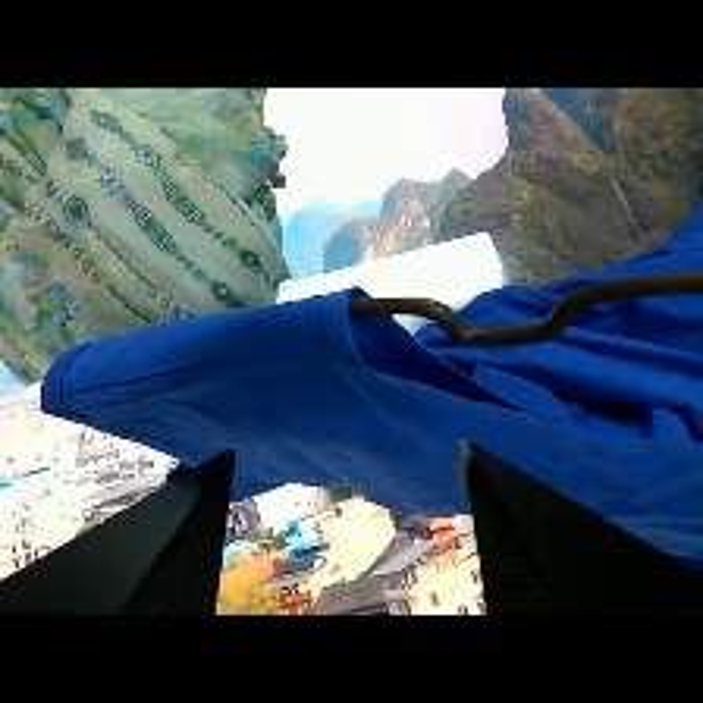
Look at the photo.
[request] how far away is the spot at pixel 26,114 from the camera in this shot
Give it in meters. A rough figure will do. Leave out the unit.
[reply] 0.61
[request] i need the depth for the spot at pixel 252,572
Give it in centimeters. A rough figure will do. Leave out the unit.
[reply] 54
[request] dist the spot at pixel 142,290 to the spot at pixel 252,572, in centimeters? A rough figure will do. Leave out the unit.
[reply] 22
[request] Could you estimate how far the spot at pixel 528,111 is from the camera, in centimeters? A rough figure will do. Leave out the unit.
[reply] 69
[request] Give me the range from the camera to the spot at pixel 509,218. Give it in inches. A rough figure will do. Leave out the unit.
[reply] 26
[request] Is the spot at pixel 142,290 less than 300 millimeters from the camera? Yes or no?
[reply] No.
